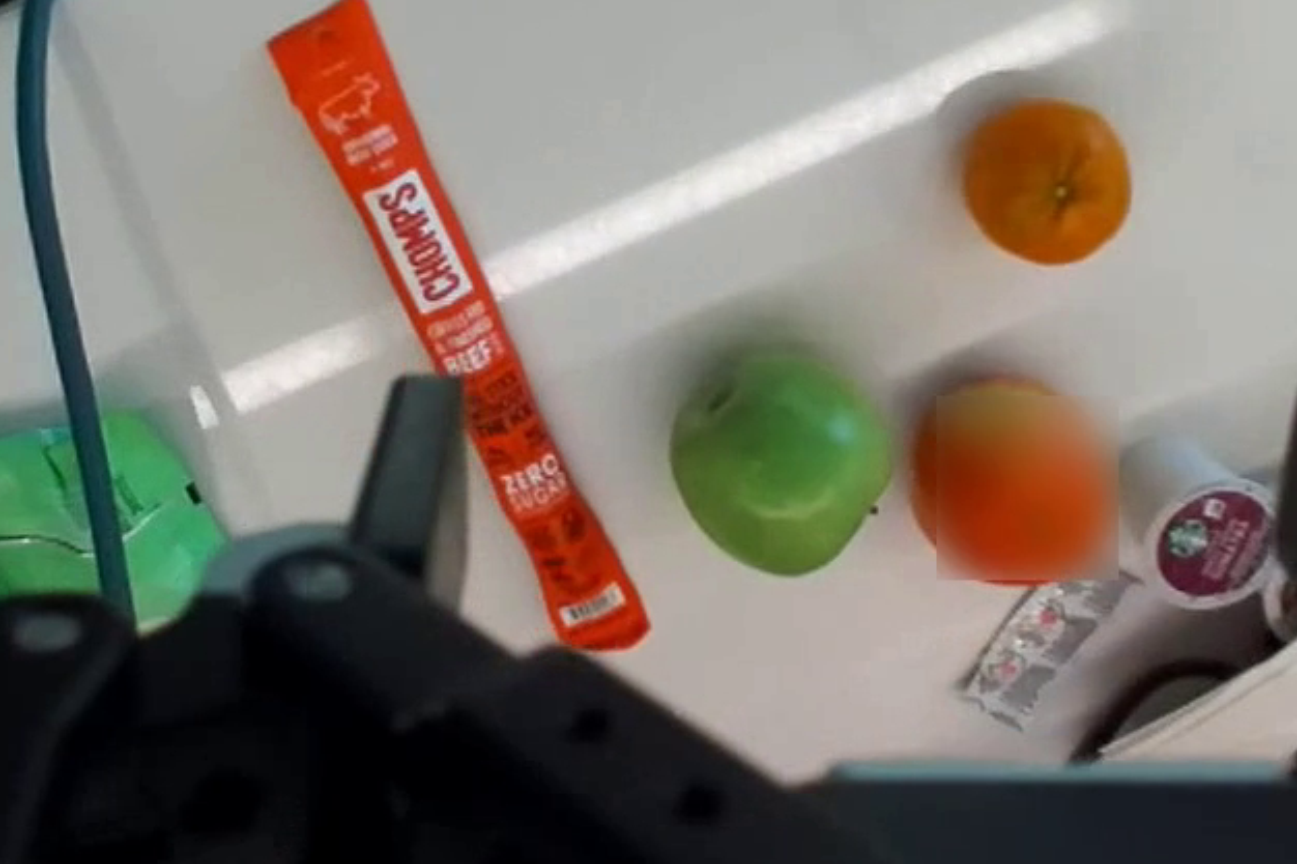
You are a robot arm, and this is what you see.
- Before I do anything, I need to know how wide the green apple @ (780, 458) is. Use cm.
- around 7.1cm
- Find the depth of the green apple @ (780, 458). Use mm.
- around 480mm
